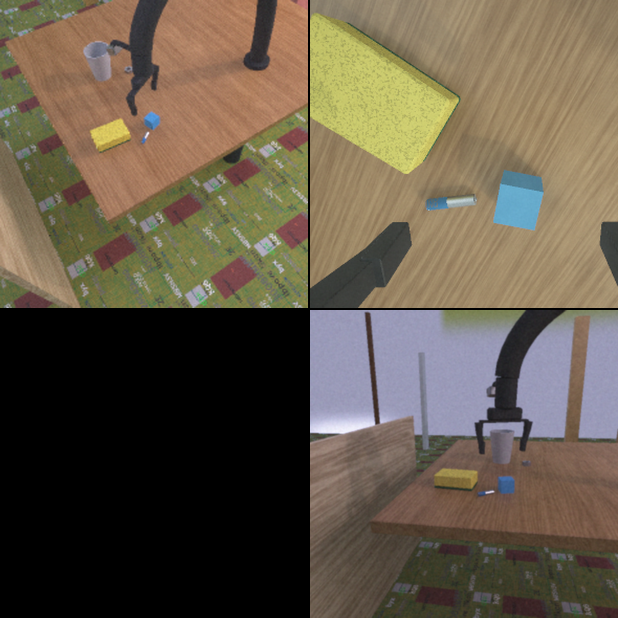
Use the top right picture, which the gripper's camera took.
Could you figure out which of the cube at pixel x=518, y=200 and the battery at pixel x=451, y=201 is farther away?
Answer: battery
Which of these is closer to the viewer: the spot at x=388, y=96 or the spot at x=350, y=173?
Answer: spot at x=388, y=96
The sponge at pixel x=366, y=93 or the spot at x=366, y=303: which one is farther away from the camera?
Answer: spot at x=366, y=303
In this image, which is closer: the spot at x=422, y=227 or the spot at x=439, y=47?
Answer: spot at x=439, y=47
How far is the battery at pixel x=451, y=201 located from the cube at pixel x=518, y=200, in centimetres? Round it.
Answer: 7
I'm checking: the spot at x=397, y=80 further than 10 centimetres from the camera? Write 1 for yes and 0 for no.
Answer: 1
